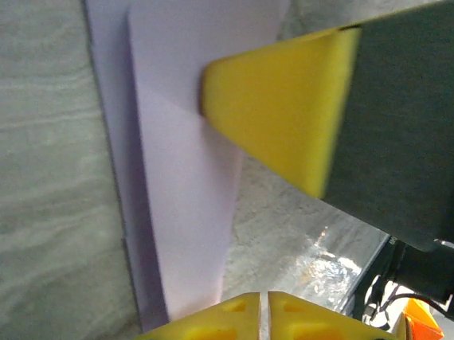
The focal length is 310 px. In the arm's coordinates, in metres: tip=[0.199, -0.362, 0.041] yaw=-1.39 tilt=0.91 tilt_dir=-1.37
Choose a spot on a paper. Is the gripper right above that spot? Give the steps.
Paper: pixel (179, 182)
Spot straight below the gripper: (202, 273)
Gap right in the picture ~ -0.006 m
Gap up in the picture ~ 0.036 m
Picture right, in the arm's axes = (cos(yaw), sin(yaw)) = (cos(-1.39), sin(-1.39)) = (0.180, -0.984)
Picture up, in the arm's axes = (-sin(yaw), cos(yaw)) = (0.984, 0.180)
Move = gap right * picture right + gap up * picture up = -0.006 * (0.180, -0.984) + 0.036 * (0.984, 0.180) = (0.034, 0.012) m
Goal = tip + move = (0.199, -0.362) + (0.034, 0.012) = (0.233, -0.350) m
Distance to move = sqrt(0.034**2 + 0.012**2) = 0.036 m
Lined up (within 0.02 m)? 0.036 >= 0.02, so no
